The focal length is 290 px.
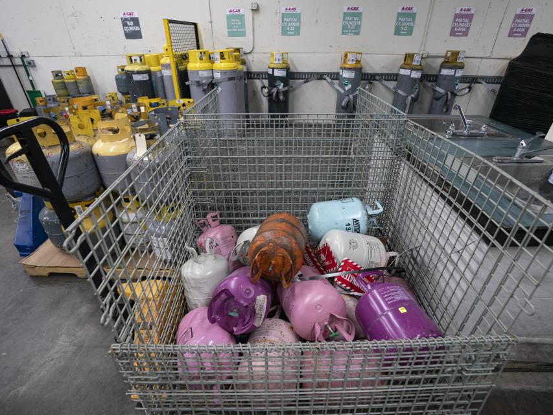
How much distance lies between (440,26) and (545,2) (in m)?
1.24

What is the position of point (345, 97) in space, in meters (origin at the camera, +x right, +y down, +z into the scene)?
(0.95, -1.50, 3.95)

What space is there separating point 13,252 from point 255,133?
2267mm

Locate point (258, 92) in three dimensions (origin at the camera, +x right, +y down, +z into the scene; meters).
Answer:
(-0.28, -1.83, 4.58)

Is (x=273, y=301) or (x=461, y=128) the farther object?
(x=461, y=128)

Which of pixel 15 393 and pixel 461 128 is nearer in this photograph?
pixel 15 393

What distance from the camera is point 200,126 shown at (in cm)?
149

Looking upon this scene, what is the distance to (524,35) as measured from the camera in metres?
3.88

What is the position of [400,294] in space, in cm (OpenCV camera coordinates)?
(45, 32, 106)

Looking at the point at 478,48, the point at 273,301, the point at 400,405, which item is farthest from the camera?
the point at 478,48

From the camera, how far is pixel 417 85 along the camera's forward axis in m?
3.91

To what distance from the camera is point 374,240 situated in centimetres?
145

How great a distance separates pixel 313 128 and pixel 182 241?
2.94 ft

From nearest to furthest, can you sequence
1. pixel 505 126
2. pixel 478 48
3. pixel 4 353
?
1. pixel 4 353
2. pixel 505 126
3. pixel 478 48

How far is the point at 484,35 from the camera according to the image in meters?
3.92

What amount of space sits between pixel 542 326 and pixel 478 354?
94 centimetres

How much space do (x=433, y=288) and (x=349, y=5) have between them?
4.02 m

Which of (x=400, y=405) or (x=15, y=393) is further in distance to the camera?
(x=15, y=393)

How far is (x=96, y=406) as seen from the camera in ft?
4.36

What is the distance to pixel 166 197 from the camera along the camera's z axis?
1.24 m

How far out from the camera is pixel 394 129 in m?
1.55

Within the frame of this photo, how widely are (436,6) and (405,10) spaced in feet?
1.29

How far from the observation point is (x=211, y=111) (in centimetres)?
223
